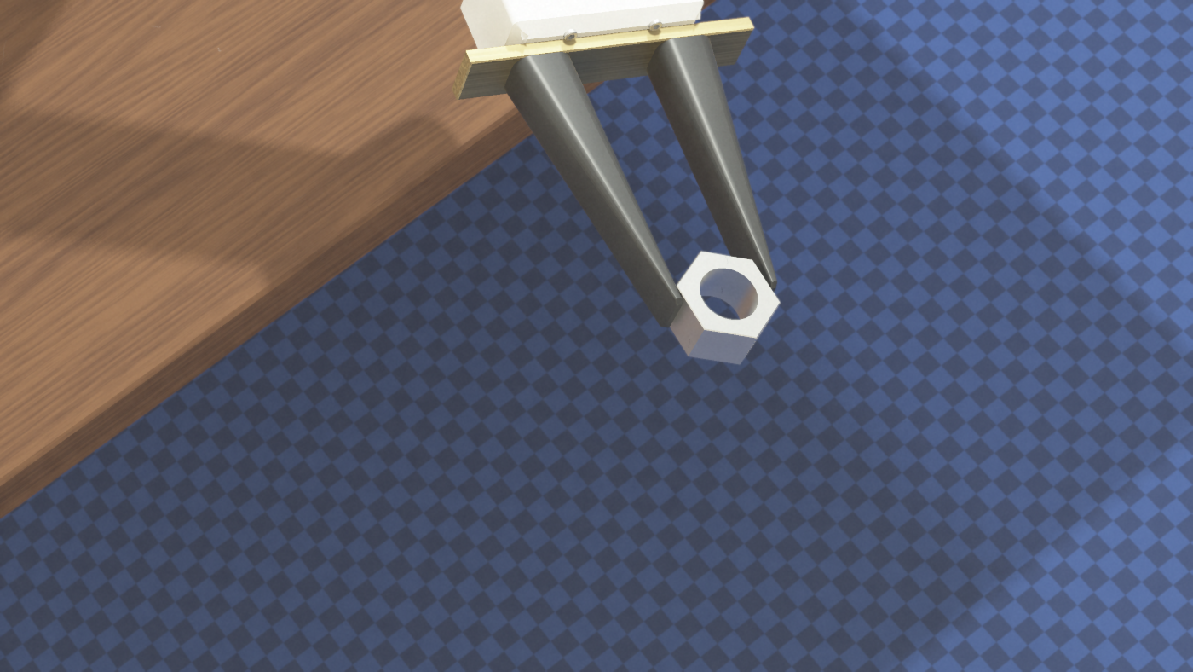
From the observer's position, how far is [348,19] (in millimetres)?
1065

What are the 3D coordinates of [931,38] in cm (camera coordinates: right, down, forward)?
(25.9, -23.0, 175.3)

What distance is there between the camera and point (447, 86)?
3.427ft

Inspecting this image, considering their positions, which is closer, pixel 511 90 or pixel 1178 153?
pixel 511 90

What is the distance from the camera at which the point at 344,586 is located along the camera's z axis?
5.348ft

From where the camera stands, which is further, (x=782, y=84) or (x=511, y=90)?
(x=782, y=84)

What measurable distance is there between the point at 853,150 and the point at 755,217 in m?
0.957

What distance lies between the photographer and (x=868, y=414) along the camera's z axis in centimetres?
163.8

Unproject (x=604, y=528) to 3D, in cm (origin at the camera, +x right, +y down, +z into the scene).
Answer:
(0.6, 13.8, 162.6)

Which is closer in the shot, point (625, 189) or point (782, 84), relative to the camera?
point (625, 189)

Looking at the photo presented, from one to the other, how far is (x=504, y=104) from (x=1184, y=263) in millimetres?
781

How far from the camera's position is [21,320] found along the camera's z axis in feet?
3.350

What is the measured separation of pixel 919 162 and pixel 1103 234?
147mm

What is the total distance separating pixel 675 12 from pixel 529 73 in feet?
0.211

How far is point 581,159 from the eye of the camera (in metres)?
0.774

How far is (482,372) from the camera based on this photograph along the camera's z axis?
1684 millimetres

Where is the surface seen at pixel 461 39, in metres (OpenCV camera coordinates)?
(-0.063, -0.138, 1.054)

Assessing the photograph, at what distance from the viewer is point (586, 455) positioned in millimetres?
1649

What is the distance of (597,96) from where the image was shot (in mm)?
1765

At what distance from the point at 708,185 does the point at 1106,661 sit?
859 mm
